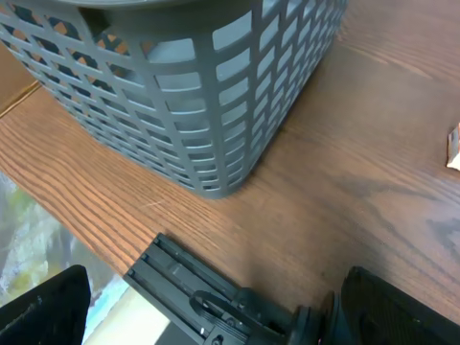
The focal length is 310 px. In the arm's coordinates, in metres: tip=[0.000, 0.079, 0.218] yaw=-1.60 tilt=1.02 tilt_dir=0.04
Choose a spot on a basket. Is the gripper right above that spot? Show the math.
Basket: at (175, 75)
Going straight down, the gripper lands at: (238, 339)
Gap right in the picture ≈ -0.022 m
Gap up in the picture ≈ 0.118 m
Picture right, in the arm's axes = (cos(yaw), sin(yaw)) = (cos(-1.60), sin(-1.60)) = (-0.029, -1.000)
Picture up, in the arm's axes = (-sin(yaw), cos(yaw)) = (1.000, -0.029)
Move = gap right * picture right + gap up * picture up = -0.022 * (-0.029, -1.000) + 0.118 * (1.000, -0.029) = (0.119, 0.019) m
Target = tip + move = (0.000, 0.079) + (0.119, 0.019) = (0.119, 0.098) m
Distance to move = sqrt(0.119^2 + 0.019^2) = 0.121 m
Lined up (within 0.02 m)? 0.121 >= 0.02, so no
